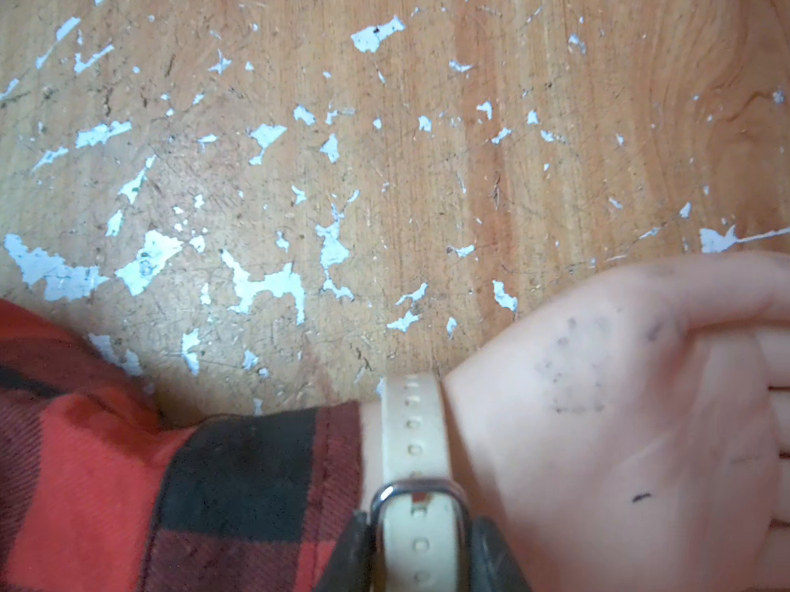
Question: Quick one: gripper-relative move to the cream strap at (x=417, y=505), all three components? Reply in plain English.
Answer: 0.1 cm to the left, 1.7 cm up and 0.4 cm back, relative to the hand.

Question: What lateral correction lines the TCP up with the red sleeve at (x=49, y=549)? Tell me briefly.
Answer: Just about 7.4 cm to the left.

